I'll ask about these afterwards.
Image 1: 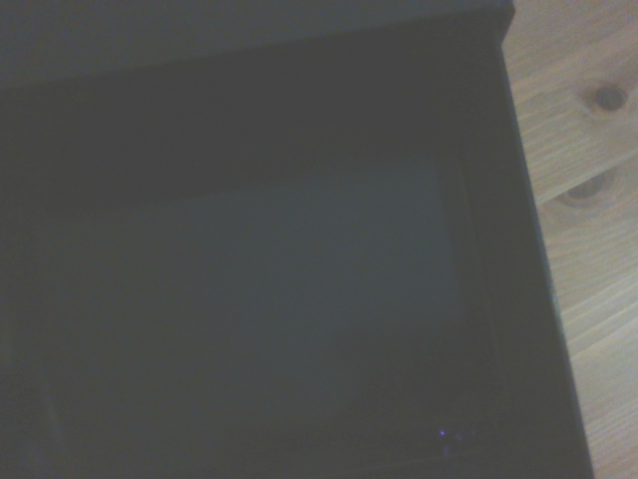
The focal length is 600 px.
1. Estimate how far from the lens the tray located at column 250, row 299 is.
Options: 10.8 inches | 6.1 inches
10.8 inches
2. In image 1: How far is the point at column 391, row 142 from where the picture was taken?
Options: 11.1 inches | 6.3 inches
11.1 inches
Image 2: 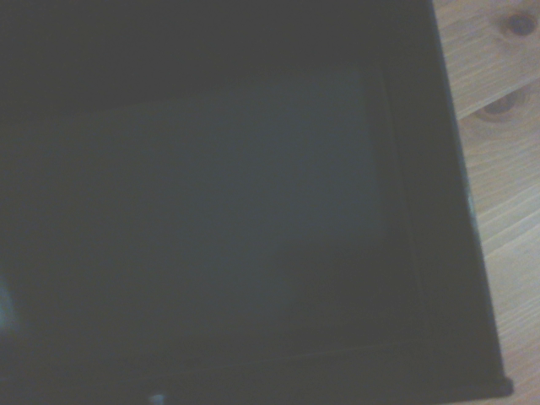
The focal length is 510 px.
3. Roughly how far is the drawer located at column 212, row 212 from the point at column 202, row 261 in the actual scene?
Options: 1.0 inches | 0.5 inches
1.0 inches
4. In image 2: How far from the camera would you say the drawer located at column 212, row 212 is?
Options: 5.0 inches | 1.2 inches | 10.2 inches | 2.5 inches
10.2 inches
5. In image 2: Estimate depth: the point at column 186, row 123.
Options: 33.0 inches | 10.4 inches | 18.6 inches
10.4 inches
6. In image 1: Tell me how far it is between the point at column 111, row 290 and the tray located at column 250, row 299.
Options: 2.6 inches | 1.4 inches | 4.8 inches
2.6 inches
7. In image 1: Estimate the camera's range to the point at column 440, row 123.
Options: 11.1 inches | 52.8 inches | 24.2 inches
11.1 inches
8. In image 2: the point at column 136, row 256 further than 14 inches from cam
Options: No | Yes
No
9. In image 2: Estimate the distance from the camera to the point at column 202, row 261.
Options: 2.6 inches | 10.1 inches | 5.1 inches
10.1 inches
